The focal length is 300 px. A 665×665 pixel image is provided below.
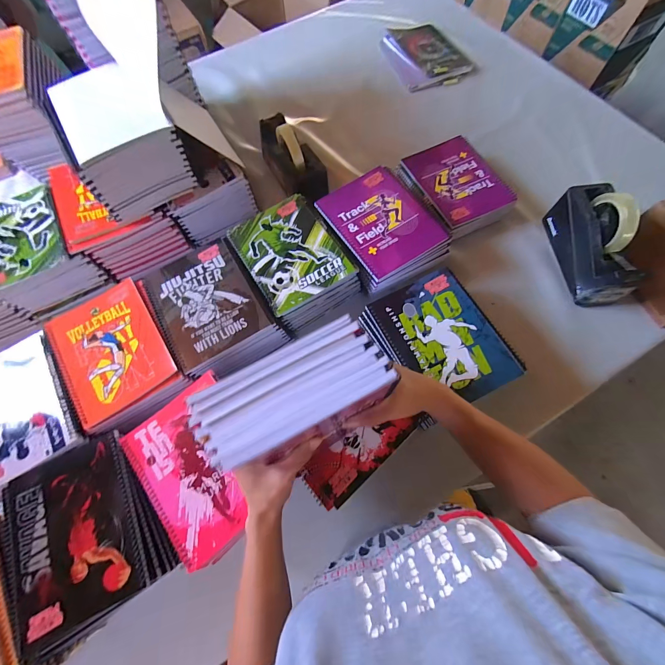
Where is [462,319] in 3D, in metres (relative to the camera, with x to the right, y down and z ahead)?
(0.196, -0.020, 0.458)

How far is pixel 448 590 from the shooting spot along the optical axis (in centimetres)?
21.4

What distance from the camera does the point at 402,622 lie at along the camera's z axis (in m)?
0.210

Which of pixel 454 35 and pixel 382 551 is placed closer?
pixel 382 551

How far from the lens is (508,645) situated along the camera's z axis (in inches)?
6.58

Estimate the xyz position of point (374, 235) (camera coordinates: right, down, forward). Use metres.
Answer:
(0.073, -0.166, 0.523)

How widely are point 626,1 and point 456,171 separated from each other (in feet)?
3.465

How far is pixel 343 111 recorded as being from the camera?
0.758 meters

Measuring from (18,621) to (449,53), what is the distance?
1305 millimetres

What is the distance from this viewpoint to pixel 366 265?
505 mm

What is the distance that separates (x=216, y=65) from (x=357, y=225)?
0.648m

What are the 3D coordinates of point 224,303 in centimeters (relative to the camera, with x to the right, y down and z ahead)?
(-17.5, -4.8, 49.3)

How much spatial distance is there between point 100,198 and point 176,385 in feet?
1.080

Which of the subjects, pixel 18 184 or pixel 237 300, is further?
pixel 18 184

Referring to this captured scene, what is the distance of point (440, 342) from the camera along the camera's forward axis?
450mm

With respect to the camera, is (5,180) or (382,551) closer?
(382,551)

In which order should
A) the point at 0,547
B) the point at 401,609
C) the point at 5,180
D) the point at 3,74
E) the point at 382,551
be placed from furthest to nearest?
the point at 5,180 → the point at 3,74 → the point at 0,547 → the point at 382,551 → the point at 401,609

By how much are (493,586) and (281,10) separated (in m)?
2.313

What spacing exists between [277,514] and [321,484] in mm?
76

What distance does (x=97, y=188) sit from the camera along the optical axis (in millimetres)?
477

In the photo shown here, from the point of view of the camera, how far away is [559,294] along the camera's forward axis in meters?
0.576

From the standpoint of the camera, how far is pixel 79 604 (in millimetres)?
359

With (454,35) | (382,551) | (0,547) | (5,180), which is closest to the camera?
(382,551)
